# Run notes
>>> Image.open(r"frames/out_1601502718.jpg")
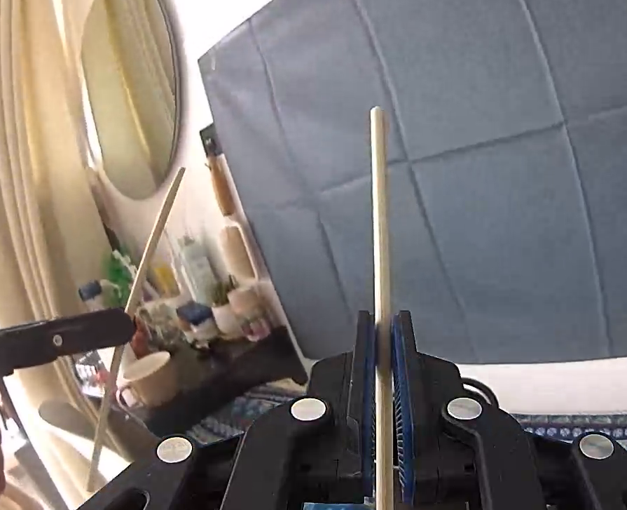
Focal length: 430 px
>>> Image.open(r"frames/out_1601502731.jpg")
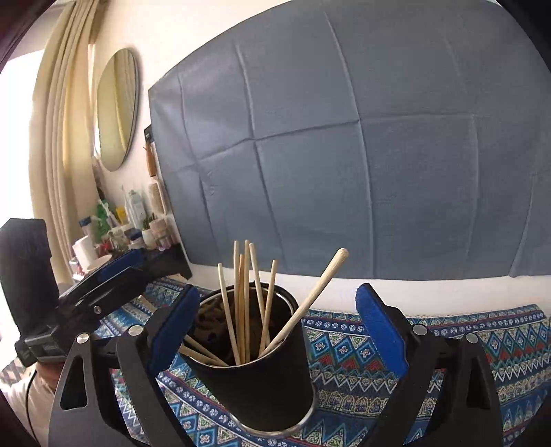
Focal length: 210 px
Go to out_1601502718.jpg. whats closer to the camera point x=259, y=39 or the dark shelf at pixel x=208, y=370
point x=259, y=39

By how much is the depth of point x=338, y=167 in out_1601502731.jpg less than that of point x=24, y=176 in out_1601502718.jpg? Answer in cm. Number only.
63.4

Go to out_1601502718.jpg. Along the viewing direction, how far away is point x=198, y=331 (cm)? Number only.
89.1

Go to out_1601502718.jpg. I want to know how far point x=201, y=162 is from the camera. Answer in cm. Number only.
84.8

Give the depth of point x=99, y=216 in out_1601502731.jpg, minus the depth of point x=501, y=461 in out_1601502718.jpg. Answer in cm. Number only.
74.9

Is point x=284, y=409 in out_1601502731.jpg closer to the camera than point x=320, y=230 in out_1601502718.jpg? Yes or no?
Yes

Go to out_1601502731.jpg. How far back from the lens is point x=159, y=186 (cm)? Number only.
59.8

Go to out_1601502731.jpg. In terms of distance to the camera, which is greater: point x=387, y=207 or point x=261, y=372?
point x=387, y=207

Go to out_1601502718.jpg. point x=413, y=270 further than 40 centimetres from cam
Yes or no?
Yes

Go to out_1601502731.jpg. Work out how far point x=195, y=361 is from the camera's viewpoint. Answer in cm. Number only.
11.9

